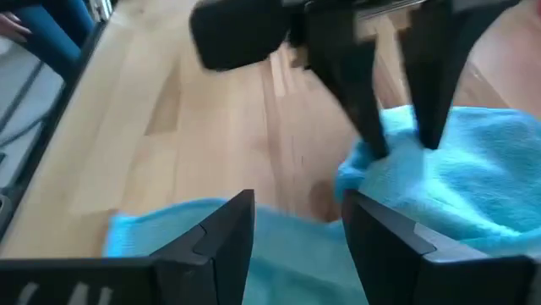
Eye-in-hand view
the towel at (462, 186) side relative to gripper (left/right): right
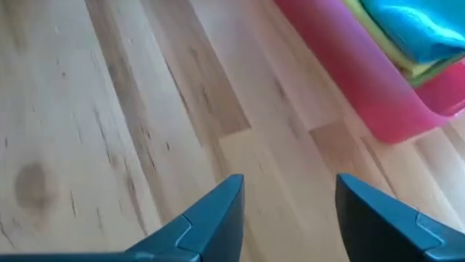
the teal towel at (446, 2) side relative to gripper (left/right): right
